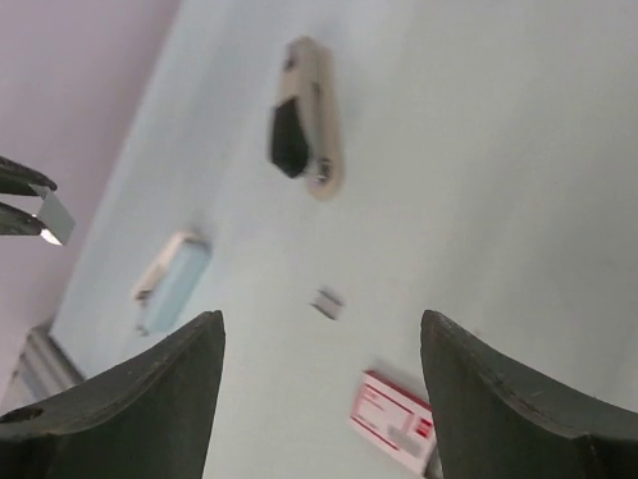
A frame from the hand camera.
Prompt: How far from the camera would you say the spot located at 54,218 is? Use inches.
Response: 8.0 in

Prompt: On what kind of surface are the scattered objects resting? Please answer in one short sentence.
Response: The objects are resting on a pale, plain, flat surface.

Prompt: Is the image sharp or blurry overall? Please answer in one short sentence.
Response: The image is rather blurry, with the objects on the surface appearing soft and lacking fine detail.

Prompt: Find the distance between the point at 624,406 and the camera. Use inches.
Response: 9.8 in

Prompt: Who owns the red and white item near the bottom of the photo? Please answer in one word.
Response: Unknown

